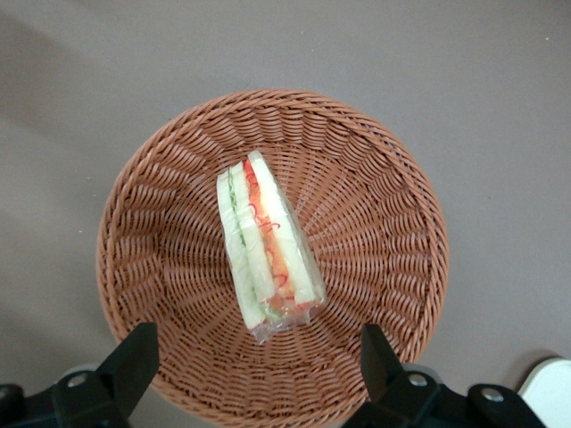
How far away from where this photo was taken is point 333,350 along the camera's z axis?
33.5 centimetres

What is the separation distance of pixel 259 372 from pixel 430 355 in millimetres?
177

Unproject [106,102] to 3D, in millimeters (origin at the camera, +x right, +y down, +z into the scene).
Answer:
(-171, -109, 325)

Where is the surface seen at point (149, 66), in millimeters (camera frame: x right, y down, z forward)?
(-130, -143, 323)

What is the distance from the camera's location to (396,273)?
0.33 meters

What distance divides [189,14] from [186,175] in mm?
150

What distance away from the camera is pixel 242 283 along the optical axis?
0.740ft

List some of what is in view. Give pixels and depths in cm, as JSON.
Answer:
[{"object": "sandwich", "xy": [268, 245], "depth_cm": 23.6}, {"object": "basket", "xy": [375, 222], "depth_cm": 32.7}]

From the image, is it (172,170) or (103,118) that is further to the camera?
(103,118)

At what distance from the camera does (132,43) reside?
0.32 metres

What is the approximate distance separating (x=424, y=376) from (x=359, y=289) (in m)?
0.23

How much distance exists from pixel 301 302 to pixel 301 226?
11.1 cm

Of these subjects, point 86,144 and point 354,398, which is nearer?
point 354,398

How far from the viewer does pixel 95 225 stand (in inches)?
13.19

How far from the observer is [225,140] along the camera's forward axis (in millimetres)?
306

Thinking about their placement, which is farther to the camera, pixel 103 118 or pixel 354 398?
pixel 103 118

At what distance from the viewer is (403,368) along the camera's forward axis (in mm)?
114

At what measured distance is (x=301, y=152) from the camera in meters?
0.32
